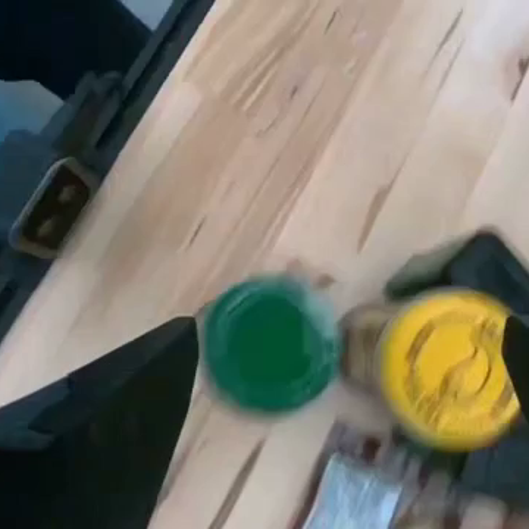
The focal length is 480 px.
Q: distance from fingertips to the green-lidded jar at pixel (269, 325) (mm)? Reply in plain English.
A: The distance separating the green-lidded jar at pixel (269, 325) from the fingertips is 40 mm.
